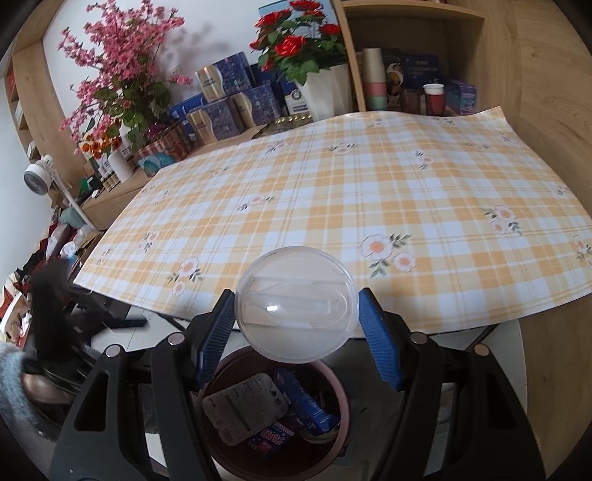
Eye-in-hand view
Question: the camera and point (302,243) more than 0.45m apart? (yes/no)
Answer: No

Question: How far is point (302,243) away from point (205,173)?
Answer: 0.410m

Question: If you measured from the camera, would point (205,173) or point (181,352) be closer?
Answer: Point (181,352)

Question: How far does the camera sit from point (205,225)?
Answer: 0.389m

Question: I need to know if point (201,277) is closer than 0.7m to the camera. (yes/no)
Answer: Yes

